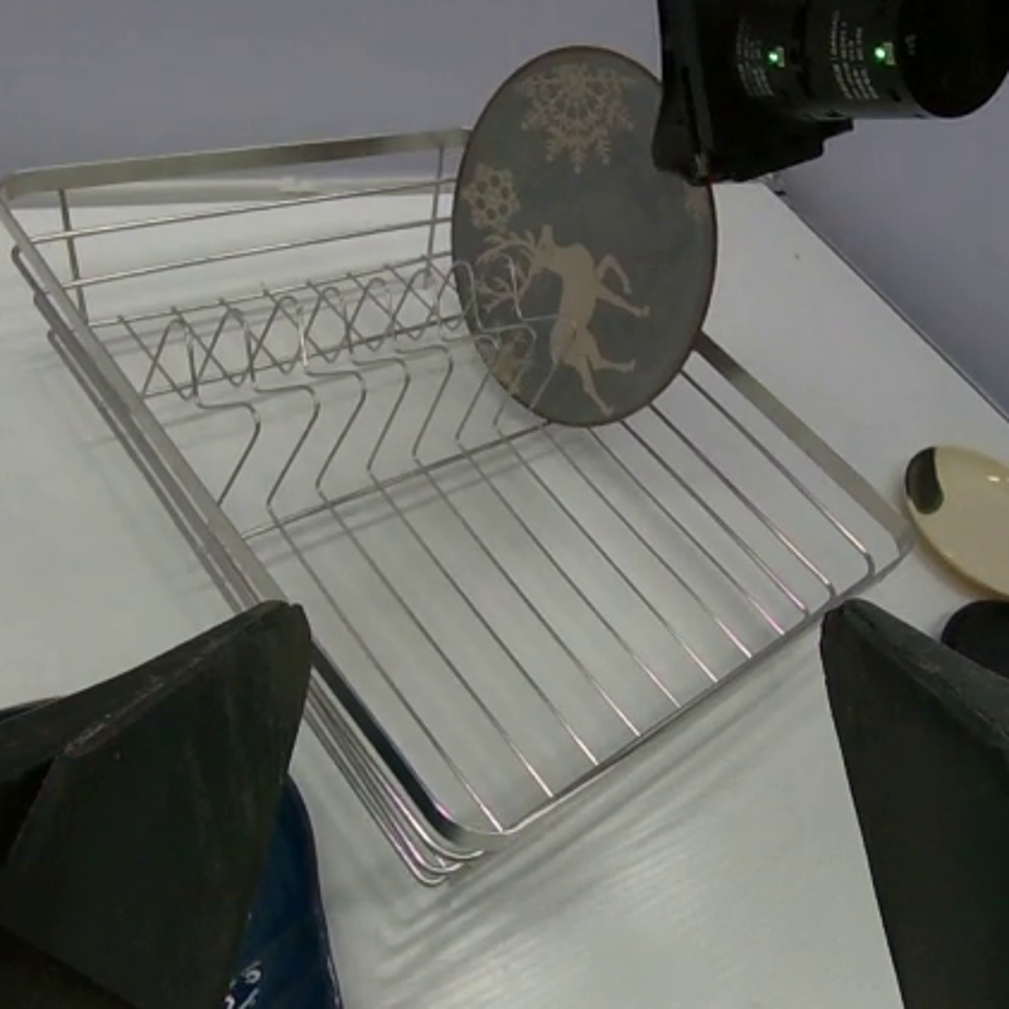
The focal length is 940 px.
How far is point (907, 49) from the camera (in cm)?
29.9
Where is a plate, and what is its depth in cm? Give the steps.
Location: (582, 247)
Edge pixels: (584, 49), (584, 424)
Apparent size = 424 - 49 = 375 px
Actual size ≈ 21.3 cm
Depth = focal length * actual size / apparent size = 940 * 21.3 / 375 = 53.4 cm
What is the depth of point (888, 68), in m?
0.304
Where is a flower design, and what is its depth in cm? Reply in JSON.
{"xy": [577, 101], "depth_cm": 54.1}
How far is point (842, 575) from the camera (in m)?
0.622
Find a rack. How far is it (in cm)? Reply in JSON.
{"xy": [529, 591], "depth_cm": 52.6}
